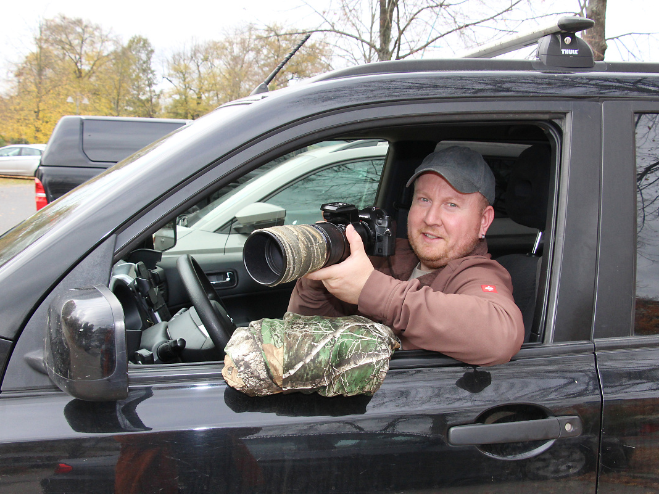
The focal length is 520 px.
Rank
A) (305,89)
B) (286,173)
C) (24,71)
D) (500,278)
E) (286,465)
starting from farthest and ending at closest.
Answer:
(24,71)
(286,173)
(500,278)
(305,89)
(286,465)

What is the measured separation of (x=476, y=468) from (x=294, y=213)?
269cm

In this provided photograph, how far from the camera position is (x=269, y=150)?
1.12 m

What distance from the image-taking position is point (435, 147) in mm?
2333

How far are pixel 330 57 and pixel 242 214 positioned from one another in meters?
10.1

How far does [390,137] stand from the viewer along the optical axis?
235 cm

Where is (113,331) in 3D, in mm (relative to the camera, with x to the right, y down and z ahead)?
(-378, 148, 911)

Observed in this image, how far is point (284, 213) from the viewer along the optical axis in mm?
3319

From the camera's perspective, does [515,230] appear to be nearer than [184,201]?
No

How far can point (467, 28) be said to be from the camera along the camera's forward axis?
9.53m

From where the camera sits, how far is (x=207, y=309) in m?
1.53

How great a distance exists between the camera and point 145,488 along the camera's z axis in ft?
3.19

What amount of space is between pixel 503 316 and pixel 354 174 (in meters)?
2.58

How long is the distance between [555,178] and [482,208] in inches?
16.3

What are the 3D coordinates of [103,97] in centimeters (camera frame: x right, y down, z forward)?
(-1439, -953, 3320)

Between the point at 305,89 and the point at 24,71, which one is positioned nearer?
the point at 305,89

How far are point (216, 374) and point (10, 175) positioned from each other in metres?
23.6

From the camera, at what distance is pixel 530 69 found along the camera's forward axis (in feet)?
4.37

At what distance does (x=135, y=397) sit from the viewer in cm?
102

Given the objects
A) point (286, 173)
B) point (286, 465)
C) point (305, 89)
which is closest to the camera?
point (286, 465)

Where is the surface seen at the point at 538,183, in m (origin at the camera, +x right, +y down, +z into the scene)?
(0.69, -0.21, 1.69)

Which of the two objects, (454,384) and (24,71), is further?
(24,71)

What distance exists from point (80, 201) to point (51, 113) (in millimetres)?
31245
